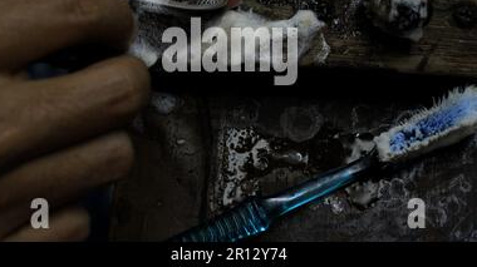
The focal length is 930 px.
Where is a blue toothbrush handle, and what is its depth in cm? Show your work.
Position in the image: (231, 225)
Edge pixels: (173, 241), (266, 213)
Span in the image = √((266 - 173)² + (241 - 213)²) = 97 px
Physical span ≈ 2.7 cm
Depth = focal length · physical span / span in the image = 930 · 2.7 / 97 = 25.9 cm
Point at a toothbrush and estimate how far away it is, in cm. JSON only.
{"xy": [384, 154], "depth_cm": 26.6}
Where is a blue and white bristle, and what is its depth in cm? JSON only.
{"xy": [438, 125], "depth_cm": 26.7}
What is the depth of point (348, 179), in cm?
26.6
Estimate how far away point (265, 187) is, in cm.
27.0
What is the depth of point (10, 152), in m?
0.24
